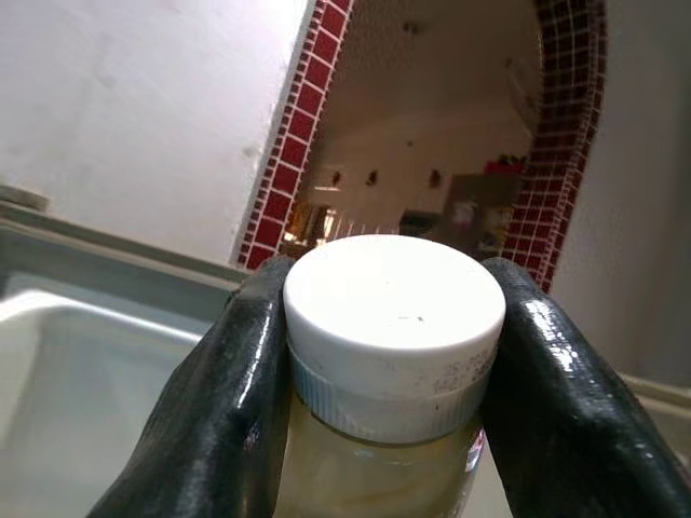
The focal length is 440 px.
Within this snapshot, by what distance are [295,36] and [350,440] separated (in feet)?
2.915

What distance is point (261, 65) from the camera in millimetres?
814

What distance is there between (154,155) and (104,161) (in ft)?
0.258

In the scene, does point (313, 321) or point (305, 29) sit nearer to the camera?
point (313, 321)

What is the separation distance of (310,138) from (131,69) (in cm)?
32.5

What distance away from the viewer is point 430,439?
6.9 centimetres

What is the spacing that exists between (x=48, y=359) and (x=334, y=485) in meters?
0.199

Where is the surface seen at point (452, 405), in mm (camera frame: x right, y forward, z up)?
(16, 66, -23)

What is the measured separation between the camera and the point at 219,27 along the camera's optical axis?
2.540 feet

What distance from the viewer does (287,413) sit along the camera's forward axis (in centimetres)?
7.4

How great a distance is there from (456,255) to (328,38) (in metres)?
0.877

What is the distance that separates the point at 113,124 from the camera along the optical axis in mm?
721

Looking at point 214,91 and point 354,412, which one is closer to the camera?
point 354,412

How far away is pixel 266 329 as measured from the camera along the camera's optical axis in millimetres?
67

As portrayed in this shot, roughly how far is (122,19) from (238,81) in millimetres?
198

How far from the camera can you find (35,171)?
0.678 metres

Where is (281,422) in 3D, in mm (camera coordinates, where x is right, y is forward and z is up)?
(-10, 69, -27)

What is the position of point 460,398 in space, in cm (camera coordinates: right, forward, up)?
(1.8, 6.7, -2.2)

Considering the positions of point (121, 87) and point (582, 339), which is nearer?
point (582, 339)

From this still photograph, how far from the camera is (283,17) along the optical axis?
82.1 cm

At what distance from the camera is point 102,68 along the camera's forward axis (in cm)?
70.3
